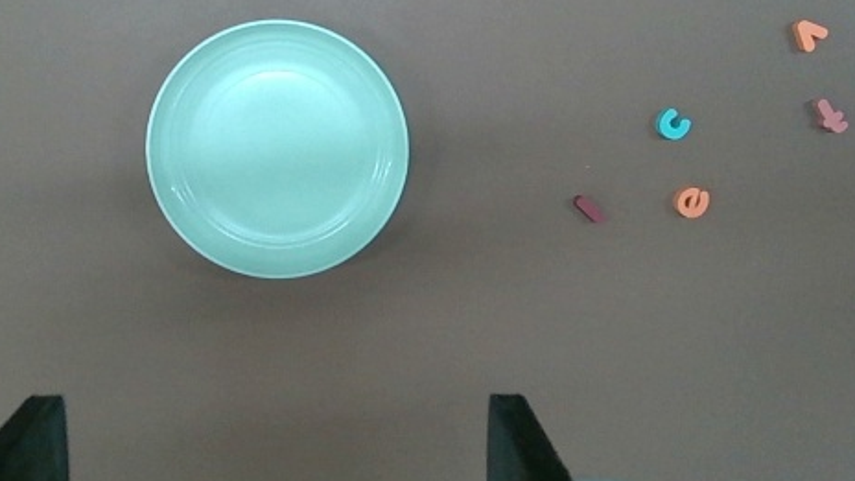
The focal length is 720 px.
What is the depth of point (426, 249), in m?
0.580
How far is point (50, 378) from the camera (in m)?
0.585
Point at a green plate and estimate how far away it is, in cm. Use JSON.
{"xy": [277, 150], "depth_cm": 55.8}
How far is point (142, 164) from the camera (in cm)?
56.3
